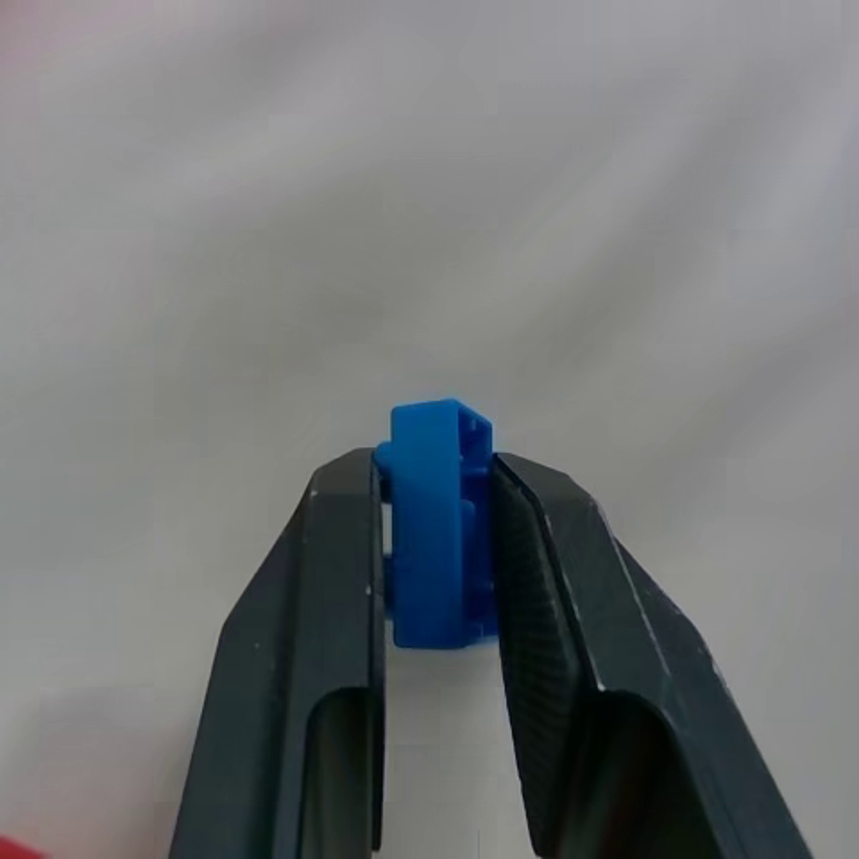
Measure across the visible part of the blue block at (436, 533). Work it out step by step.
Physical span ≈ 3.1 cm
Edges: (434, 401), (438, 648)
Apparent span = √((438 - 434)² + (648 - 401)²) = 247 px
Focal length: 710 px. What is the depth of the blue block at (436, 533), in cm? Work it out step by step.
Depth = focal length × physical span / apparent span = 710 × 3.1 / 247 = 8.9 cm
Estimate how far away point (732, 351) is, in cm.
12.0
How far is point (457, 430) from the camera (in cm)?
9.1
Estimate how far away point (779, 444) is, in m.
0.113
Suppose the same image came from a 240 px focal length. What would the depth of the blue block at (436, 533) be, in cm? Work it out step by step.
Depth = focal length × physical span / apparent span = 240 × 3.1 / 247 = 3.0 cm
